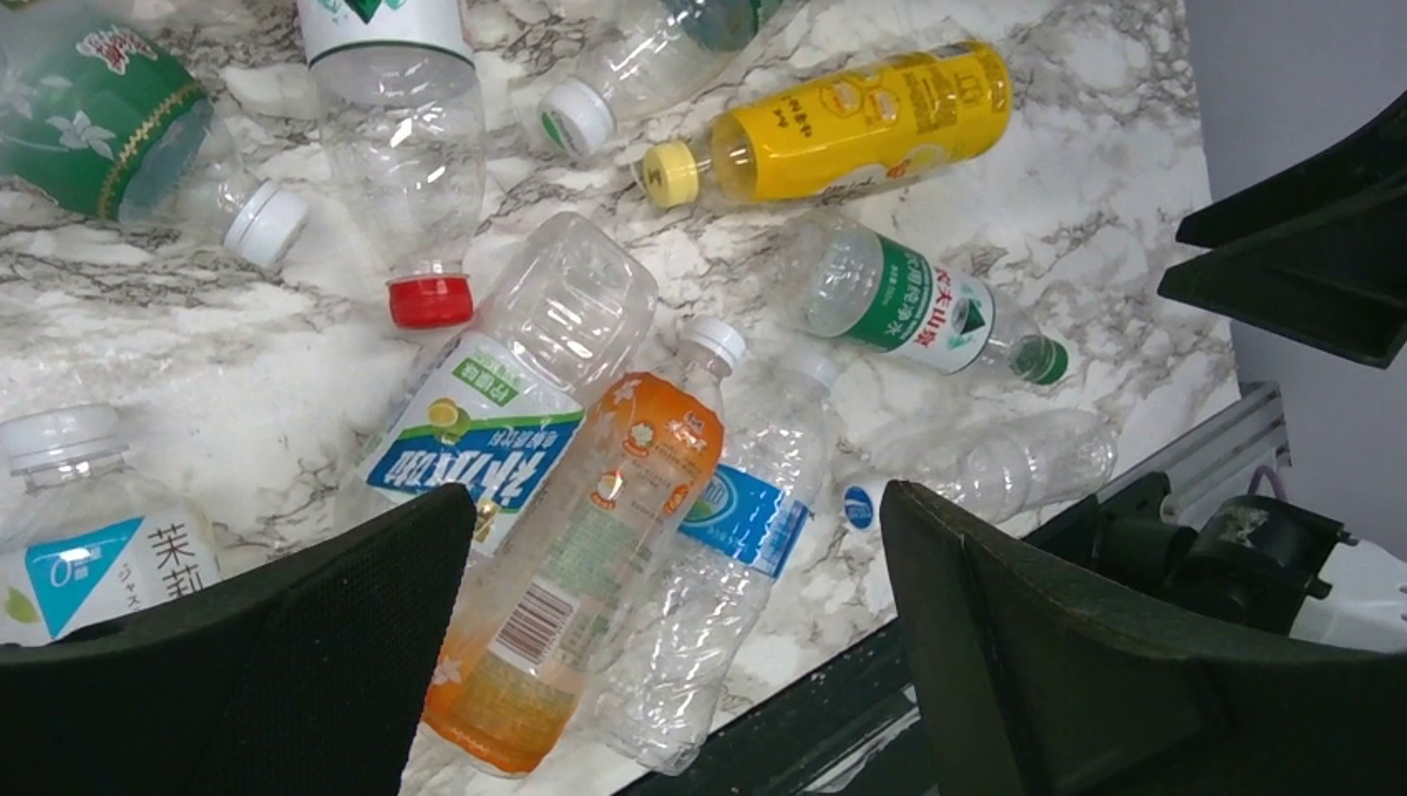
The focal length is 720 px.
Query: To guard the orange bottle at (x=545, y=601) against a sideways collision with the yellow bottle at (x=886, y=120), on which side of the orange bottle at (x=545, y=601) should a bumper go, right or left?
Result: right
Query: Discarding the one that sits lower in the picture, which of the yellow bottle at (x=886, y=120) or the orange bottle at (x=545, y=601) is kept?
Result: the yellow bottle
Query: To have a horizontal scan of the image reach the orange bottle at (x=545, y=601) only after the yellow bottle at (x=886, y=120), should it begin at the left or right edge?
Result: right
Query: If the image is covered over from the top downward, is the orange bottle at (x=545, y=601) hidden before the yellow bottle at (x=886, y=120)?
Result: no
